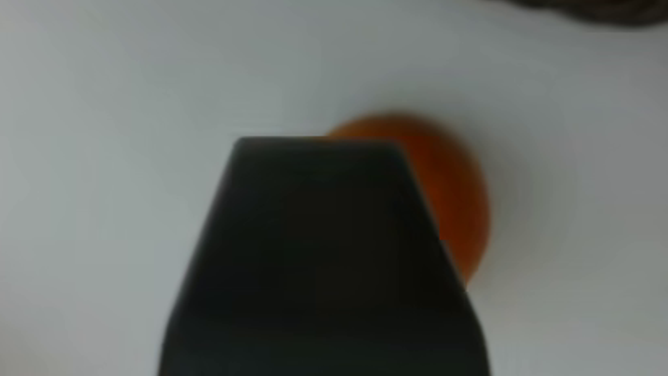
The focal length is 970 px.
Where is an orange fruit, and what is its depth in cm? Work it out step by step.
Location: (448, 172)
Edges: (372, 115), (487, 238)
Apparent span = √((487 - 372)² + (238 - 115)²) = 168 px
Real span ≈ 6.0 cm
Depth = focal length · real span / apparent span = 970 · 6.0 / 168 = 34.6 cm
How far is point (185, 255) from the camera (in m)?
0.36
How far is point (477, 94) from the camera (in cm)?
35.0
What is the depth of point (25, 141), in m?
0.37
